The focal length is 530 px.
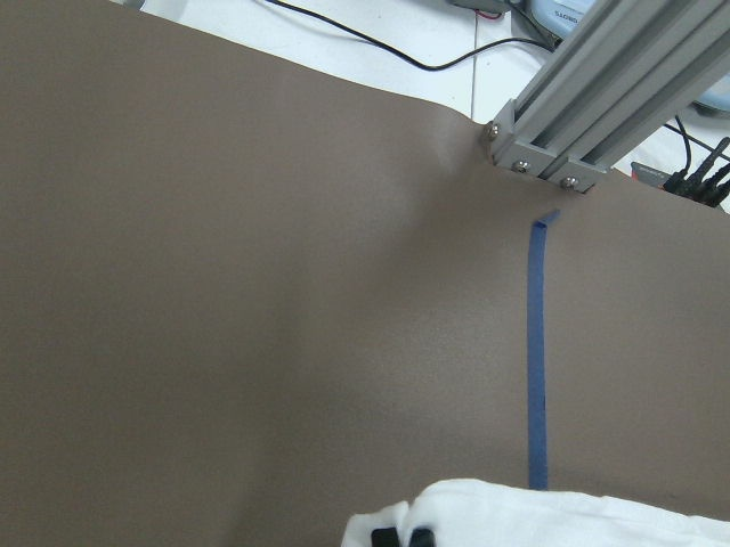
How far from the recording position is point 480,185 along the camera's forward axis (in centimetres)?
30.3

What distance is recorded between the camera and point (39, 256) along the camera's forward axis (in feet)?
0.70

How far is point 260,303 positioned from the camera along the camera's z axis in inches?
9.25

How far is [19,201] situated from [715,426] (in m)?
0.36

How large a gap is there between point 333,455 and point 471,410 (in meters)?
0.07

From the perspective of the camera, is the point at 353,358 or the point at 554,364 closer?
the point at 353,358

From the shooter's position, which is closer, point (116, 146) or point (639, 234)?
point (116, 146)

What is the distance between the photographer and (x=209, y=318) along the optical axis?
22.5 cm

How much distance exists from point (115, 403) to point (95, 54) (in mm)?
172

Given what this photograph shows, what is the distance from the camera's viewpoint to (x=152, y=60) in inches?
10.57

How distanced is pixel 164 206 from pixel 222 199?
0.03m

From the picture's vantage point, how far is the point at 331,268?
0.25 metres

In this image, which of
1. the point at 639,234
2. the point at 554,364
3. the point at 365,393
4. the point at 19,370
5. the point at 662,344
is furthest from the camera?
the point at 639,234

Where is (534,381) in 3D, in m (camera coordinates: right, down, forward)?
(0.084, 0.052, 0.263)

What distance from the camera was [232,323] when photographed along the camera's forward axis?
0.23 m

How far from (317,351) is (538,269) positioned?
135mm

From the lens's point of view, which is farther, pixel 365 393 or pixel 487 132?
pixel 487 132

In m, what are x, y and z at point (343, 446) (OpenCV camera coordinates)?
(-0.009, 0.071, 0.221)

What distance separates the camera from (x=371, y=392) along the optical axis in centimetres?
23.4

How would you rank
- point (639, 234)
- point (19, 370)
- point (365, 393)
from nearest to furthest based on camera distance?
1. point (19, 370)
2. point (365, 393)
3. point (639, 234)

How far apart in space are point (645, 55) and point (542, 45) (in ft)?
1.15

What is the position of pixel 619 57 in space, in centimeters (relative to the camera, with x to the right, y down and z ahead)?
(11.3, -9.7, 23.5)

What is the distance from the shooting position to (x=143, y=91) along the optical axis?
0.851 ft
